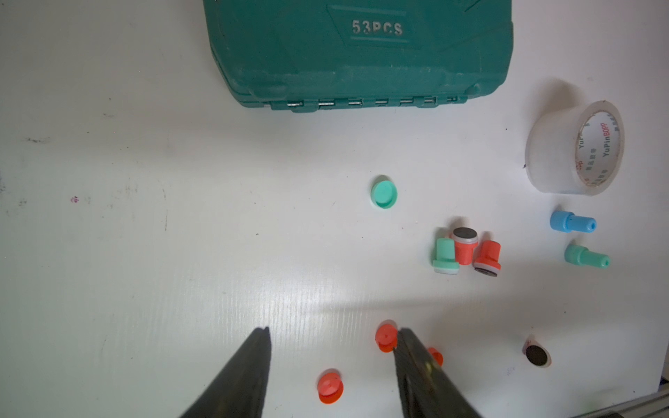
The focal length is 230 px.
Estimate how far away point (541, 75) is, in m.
0.287
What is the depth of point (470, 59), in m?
0.189
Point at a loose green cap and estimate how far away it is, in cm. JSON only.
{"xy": [384, 194], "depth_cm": 23.6}
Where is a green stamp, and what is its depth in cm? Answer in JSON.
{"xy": [587, 256], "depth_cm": 31.5}
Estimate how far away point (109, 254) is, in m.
0.176
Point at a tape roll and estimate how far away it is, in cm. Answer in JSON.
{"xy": [575, 148], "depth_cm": 25.1}
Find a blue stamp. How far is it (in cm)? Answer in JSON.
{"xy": [571, 222], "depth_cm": 30.0}
